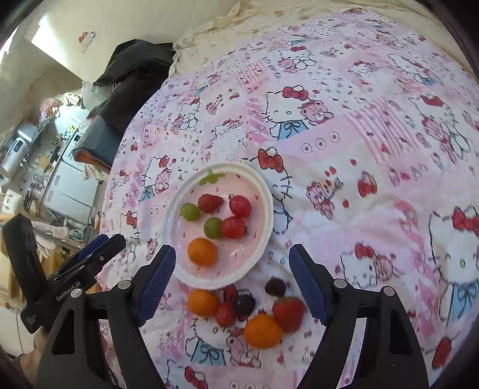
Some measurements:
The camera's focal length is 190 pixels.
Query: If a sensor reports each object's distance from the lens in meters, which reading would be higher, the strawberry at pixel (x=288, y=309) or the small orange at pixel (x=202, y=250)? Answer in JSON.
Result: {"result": "the small orange"}
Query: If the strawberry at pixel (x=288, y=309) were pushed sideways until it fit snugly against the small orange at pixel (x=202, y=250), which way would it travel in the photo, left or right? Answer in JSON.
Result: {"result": "left"}
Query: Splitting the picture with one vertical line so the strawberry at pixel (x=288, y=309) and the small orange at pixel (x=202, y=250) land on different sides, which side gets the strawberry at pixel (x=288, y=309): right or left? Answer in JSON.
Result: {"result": "right"}
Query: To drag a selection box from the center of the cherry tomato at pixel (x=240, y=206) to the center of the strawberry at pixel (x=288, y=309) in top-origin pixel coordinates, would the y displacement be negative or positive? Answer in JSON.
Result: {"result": "positive"}
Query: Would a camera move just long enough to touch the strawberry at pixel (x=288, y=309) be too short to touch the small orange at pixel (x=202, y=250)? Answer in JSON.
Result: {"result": "yes"}
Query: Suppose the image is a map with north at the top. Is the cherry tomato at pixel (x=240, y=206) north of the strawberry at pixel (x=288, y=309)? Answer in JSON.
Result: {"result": "yes"}
